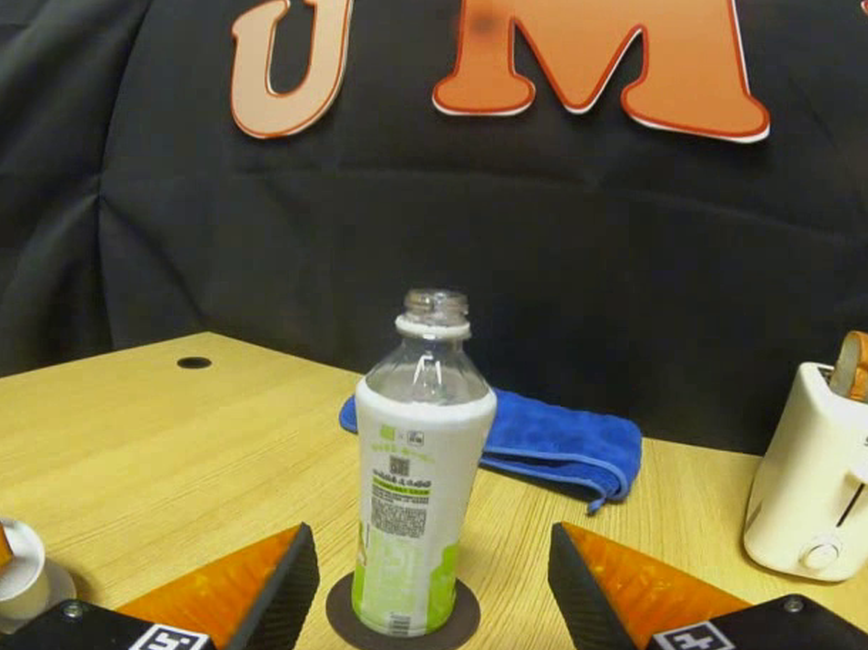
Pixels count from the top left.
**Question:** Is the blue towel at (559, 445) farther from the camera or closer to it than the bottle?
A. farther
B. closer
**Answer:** A

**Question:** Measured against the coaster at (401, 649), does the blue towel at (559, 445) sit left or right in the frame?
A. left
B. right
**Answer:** B

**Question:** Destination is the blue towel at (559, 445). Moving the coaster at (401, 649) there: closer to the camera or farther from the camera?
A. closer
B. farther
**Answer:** B

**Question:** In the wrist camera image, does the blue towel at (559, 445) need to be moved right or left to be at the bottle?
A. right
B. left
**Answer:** B

